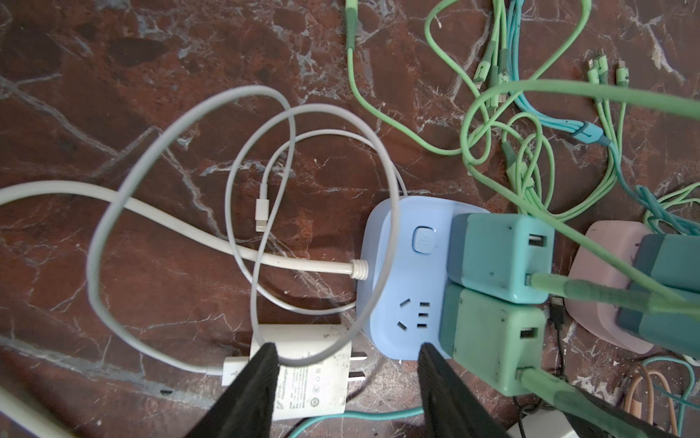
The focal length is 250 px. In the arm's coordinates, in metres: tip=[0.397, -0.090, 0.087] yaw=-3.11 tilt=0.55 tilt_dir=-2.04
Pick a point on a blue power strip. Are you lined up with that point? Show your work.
Blue power strip: at (403, 288)
Spot straight below the gripper: (313, 298)
Gap right in the picture ~ 0.050 m
Gap up in the picture ~ 0.010 m
Picture right, in the arm's axes = (cos(yaw), sin(yaw)) = (cos(-3.11), sin(-3.11)) = (-1.000, -0.032)
Picture up, in the arm's axes = (-sin(yaw), cos(yaw)) = (0.032, -1.000)
Move = gap right * picture right + gap up * picture up = 0.050 * (-1.000, -0.032) + 0.010 * (0.032, -1.000) = (-0.050, -0.012) m
Target = tip + move = (0.397, -0.090) + (-0.050, -0.012) = (0.347, -0.102) m
Length of the move = sqrt((-0.050)**2 + (-0.012)**2) = 0.051 m
Lined up (within 0.02 m)? 0.051 >= 0.02, so no
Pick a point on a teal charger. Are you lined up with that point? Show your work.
Teal charger: at (496, 257)
Spot straight below the gripper: (313, 298)
Gap right in the picture ~ 0.084 m
Gap up in the picture ~ 0.032 m
Picture right, in the arm's axes = (cos(yaw), sin(yaw)) = (cos(-3.11), sin(-3.11)) = (-1.000, -0.032)
Picture up, in the arm's axes = (-sin(yaw), cos(yaw)) = (0.032, -1.000)
Move = gap right * picture right + gap up * picture up = 0.084 * (-1.000, -0.032) + 0.032 * (0.032, -1.000) = (-0.083, -0.035) m
Target = tip + move = (0.397, -0.090) + (-0.083, -0.035) = (0.314, -0.125) m
Length of the move = sqrt((-0.083)**2 + (-0.035)**2) = 0.090 m
Lined up (within 0.02 m)? 0.090 >= 0.02, so no
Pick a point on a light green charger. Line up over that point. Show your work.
Light green charger: at (492, 341)
Spot straight below the gripper: (313, 298)
Gap right in the picture ~ 0.081 m
Gap up in the picture ~ -0.009 m
Picture right, in the arm's axes = (cos(yaw), sin(yaw)) = (cos(-3.11), sin(-3.11)) = (-1.000, -0.032)
Picture up, in the arm's axes = (-sin(yaw), cos(yaw)) = (0.032, -1.000)
Move = gap right * picture right + gap up * picture up = 0.081 * (-1.000, -0.032) + (-0.009) * (0.032, -1.000) = (-0.081, 0.006) m
Target = tip + move = (0.397, -0.090) + (-0.081, 0.006) = (0.316, -0.084) m
Length of the move = sqrt((-0.081)**2 + 0.006**2) = 0.081 m
Lined up to begin with (within 0.02 m)? 0.081 >= 0.02, so no
